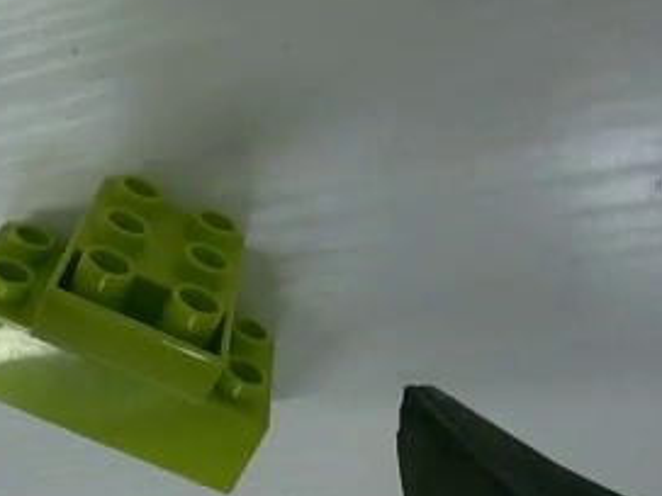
What is the depth value of the loose lime green brick located at (113, 329) (cm)?
15.6

Point (473, 463) is how far from the camera (cm)?
11.2

Distance, point (478, 159) to the loose lime green brick located at (113, 329) (cm)?
7.7

Q: distance between point (660, 254) and point (434, 166) (cm)?
4.8

how far is point (64, 416) from point (473, 463) in real life
[cm]
8.5

